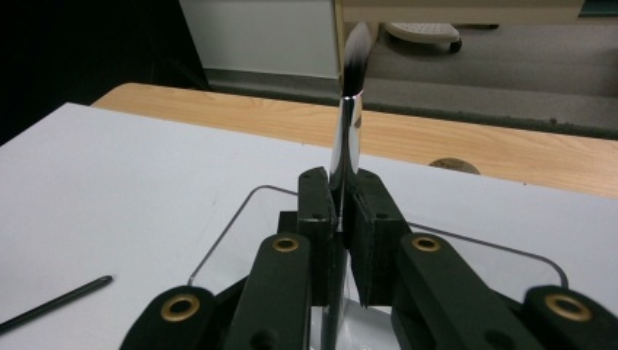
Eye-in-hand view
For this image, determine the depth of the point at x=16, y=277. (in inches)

10.5 inches.

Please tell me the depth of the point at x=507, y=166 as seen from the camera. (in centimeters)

29.5 centimeters.

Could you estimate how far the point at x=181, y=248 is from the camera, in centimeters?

26.2 centimeters.

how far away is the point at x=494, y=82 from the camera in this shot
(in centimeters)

138.6 centimeters.

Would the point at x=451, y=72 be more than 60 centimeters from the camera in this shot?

Yes.

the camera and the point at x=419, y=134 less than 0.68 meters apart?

Yes.

